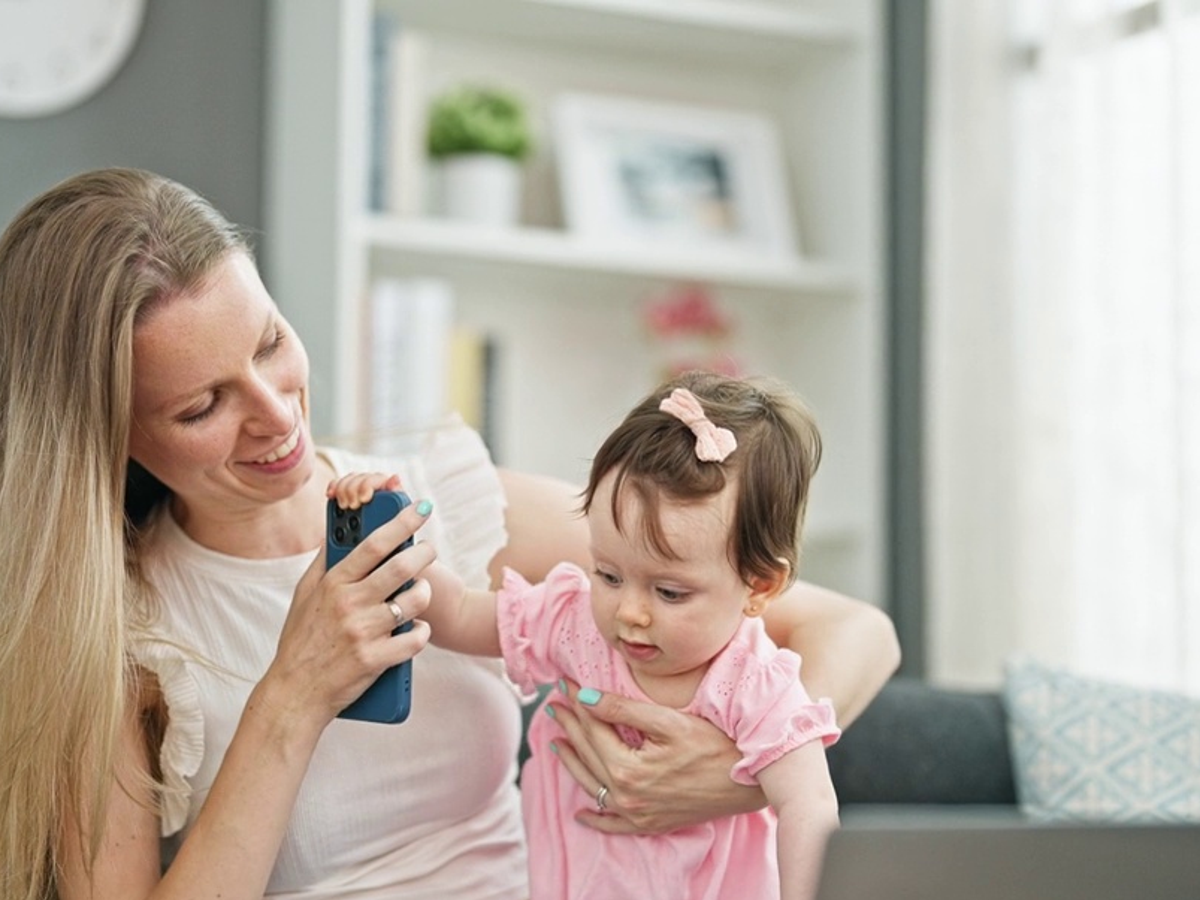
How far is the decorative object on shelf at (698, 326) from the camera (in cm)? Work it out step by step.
Endpoints: (644, 331), (735, 331)
True size ≈ 17.3 cm
Size in the image = 735 - 644 = 91 px
Focal length ≈ 1730 px
Depth = focal length * true size / size in the image = 1730 * 17.3 / 91 = 328.9 cm
